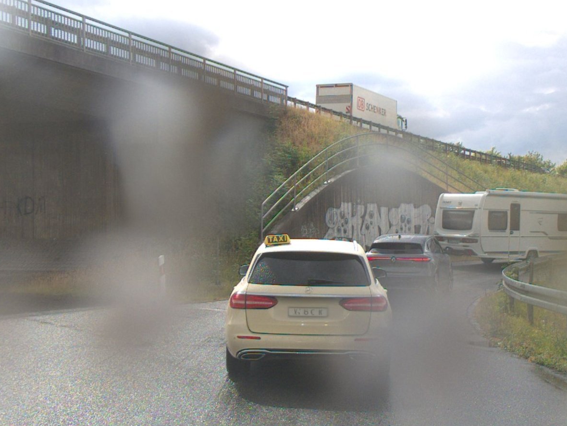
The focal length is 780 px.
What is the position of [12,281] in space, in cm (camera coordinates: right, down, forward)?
(-922, 224, 2737)

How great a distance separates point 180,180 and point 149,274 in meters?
3.45

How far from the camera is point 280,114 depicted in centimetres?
3475

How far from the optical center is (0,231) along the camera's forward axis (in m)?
30.9

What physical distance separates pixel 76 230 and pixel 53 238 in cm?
113

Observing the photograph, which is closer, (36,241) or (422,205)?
(36,241)

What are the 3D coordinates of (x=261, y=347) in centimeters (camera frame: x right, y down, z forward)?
(-22, 127, 771)

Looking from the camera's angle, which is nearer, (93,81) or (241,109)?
(93,81)

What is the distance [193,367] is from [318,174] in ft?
68.1

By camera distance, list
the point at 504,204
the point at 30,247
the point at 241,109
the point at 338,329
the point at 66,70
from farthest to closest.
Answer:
1. the point at 241,109
2. the point at 30,247
3. the point at 504,204
4. the point at 66,70
5. the point at 338,329

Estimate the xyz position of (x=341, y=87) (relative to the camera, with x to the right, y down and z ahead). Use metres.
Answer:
(3.53, -7.30, 47.29)

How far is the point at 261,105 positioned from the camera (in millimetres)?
33218

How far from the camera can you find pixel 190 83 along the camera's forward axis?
2893 cm

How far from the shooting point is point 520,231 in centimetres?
2735

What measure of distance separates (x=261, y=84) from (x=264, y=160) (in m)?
5.06

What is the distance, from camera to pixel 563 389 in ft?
31.4

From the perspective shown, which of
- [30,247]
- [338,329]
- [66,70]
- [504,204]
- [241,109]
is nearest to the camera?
[338,329]

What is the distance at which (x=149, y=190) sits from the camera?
880 inches

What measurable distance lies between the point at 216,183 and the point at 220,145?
883 centimetres

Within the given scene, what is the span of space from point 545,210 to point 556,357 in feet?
64.0

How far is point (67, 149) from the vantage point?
29.5 metres

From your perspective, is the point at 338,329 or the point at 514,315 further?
the point at 514,315

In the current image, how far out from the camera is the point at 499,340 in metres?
11.3
